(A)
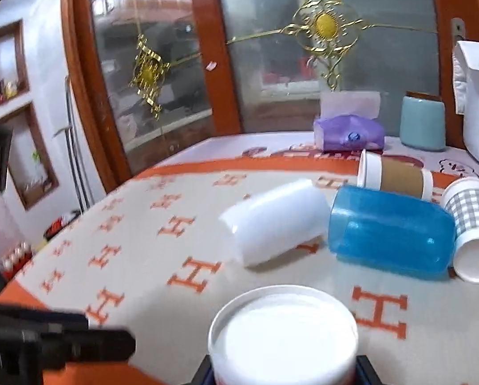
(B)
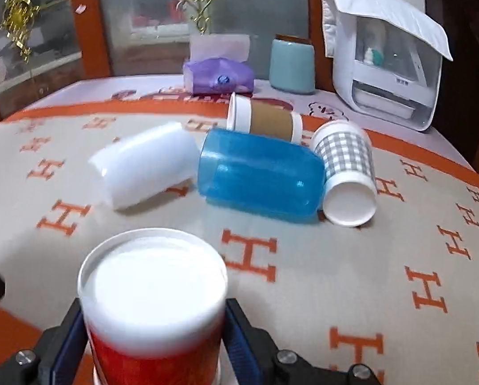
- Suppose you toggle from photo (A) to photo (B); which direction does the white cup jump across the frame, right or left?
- Left.
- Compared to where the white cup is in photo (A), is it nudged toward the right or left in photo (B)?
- Left.
